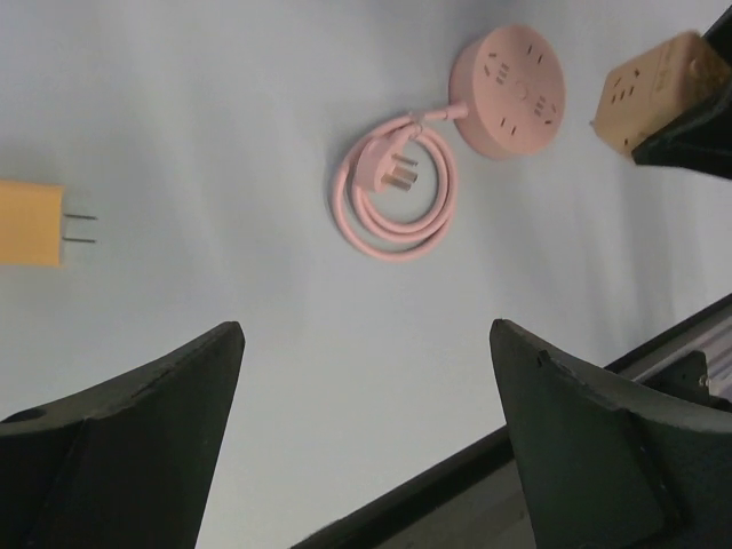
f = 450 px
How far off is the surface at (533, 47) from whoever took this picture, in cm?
36.2 centimetres

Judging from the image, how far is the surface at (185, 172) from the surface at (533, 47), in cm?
29.0 centimetres

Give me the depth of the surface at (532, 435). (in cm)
11.1 centimetres

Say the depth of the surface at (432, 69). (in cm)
34.6 centimetres

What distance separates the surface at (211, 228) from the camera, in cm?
28.1 centimetres

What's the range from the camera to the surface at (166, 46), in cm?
26.2 centimetres

